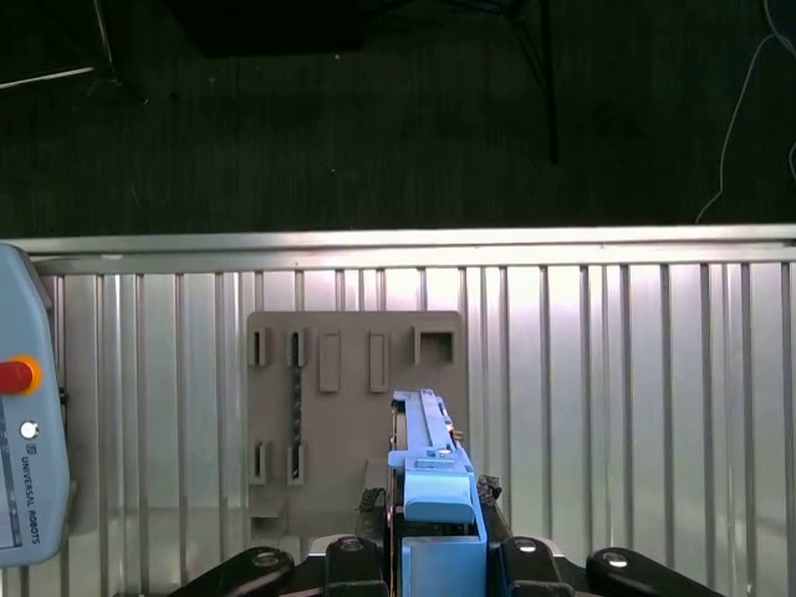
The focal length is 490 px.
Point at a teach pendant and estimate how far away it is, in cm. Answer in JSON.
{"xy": [19, 460], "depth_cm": 44.1}
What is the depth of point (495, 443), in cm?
47.8
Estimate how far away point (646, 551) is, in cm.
47.7
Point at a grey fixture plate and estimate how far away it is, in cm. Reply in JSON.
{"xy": [336, 399], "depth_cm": 46.7}
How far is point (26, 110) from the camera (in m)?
1.295
